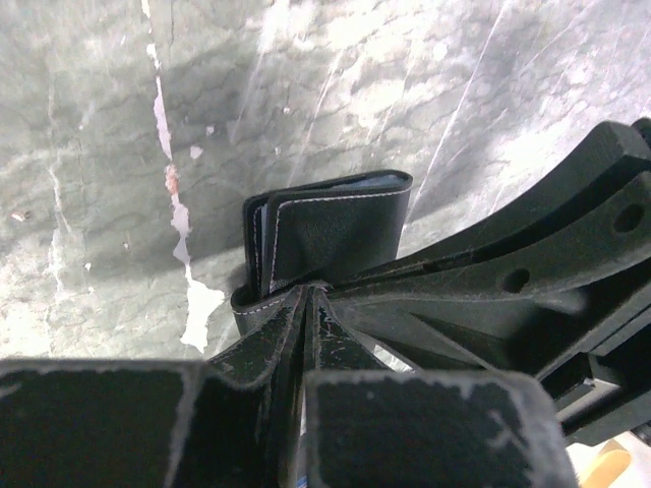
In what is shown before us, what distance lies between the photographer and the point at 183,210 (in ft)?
0.463

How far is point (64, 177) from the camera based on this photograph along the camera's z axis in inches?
4.55

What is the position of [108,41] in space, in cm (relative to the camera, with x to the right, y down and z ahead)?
(-5.8, -5.5, 10.5)

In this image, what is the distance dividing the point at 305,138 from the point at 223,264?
60 mm

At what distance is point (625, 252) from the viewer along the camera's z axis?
0.093m

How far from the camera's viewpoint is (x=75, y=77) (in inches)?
4.15

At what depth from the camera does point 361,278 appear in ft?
0.526

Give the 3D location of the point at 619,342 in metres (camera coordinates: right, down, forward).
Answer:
(0.083, 0.027, 0.111)

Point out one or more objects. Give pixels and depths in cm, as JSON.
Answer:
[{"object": "holder", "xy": [337, 229], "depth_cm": 14.9}]

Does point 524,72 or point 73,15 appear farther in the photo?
point 524,72

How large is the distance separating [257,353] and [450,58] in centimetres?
15.5

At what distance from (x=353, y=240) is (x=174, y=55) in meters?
0.086

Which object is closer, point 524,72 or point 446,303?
point 446,303

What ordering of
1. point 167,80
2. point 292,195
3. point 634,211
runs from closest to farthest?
point 634,211
point 167,80
point 292,195

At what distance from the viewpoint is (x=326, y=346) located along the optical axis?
0.089 metres

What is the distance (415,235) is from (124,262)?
0.487 ft

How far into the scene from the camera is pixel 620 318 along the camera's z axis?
0.105m

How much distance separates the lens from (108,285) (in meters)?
0.139
